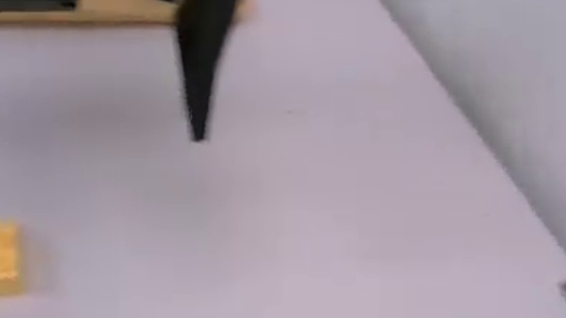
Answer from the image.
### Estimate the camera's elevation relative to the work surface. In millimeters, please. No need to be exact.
About 314 mm

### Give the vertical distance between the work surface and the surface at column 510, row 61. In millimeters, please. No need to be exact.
About 46 mm

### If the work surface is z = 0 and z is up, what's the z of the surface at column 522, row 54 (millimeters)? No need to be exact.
About 59 mm

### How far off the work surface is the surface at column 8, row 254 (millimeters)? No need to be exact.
About 18 mm

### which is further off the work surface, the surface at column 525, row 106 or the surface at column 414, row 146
The surface at column 525, row 106

